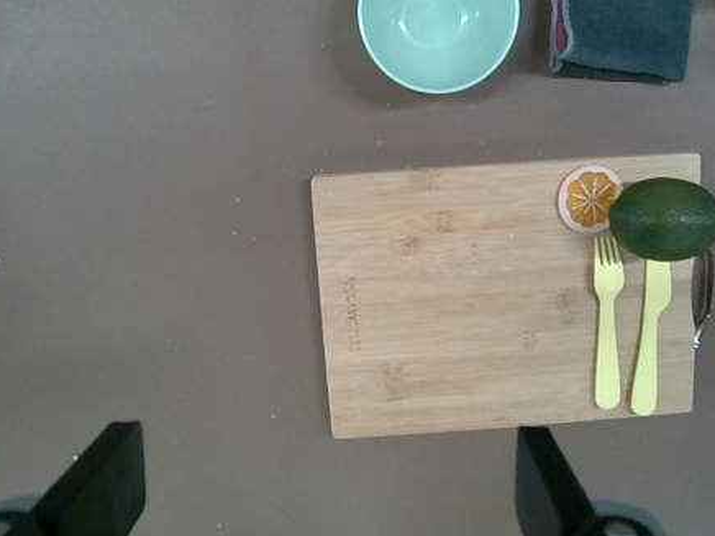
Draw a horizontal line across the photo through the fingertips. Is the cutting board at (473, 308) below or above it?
above
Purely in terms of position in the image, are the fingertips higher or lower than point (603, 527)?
higher
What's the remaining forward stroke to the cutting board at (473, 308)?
38.4cm
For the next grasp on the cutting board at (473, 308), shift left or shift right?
right
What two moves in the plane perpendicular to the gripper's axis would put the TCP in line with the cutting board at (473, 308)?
right by 9.7cm; down by 7.1cm
